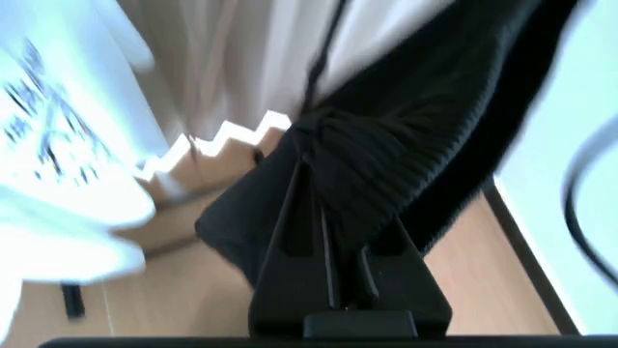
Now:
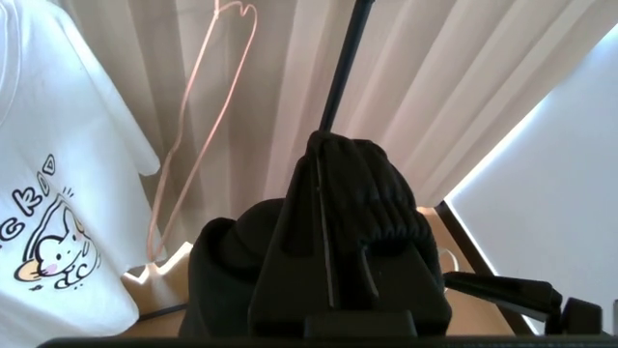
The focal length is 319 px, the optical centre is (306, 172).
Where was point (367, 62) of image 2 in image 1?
out of view
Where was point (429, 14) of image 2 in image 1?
out of view
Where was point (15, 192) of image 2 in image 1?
[8, 86]
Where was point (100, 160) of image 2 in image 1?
[86, 48]
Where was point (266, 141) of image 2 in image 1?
[264, 20]
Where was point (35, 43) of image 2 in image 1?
out of view
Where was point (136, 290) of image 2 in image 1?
[146, 186]
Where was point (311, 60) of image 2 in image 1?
out of view
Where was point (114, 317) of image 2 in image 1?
[133, 208]
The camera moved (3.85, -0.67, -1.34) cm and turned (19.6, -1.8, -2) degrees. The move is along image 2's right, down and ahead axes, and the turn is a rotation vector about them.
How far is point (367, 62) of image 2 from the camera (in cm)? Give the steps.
Same point in image 1: out of view, so can't triangulate
Depth by eye: about 76.4 cm
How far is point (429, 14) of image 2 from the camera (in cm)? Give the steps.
Same point in image 1: out of view, so can't triangulate
Depth by eye: about 72.7 cm
